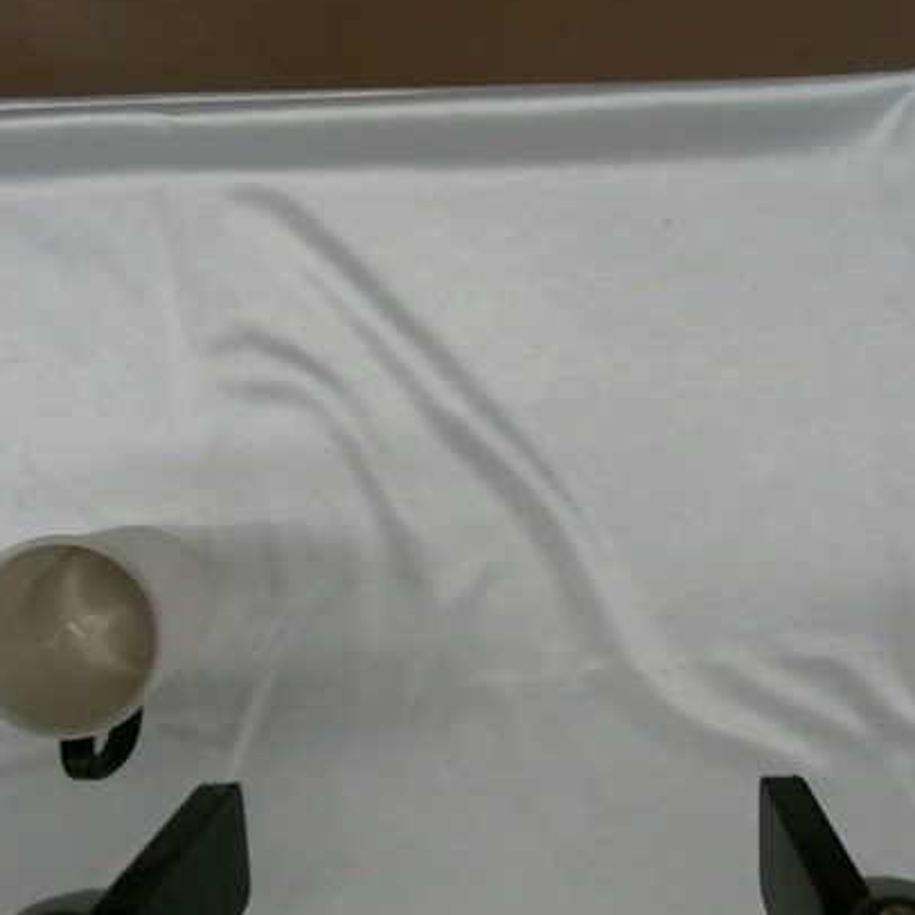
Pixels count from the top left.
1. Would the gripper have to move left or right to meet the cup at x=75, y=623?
The cup at x=75, y=623? left.
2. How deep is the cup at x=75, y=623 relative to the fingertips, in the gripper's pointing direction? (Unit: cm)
Around 31.5 cm forward.
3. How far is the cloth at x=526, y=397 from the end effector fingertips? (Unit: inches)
Estimated at 13.5 in.
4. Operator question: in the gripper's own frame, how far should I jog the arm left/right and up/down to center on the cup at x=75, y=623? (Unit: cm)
Move the gripper 25.8 cm left and 5.9 cm down.
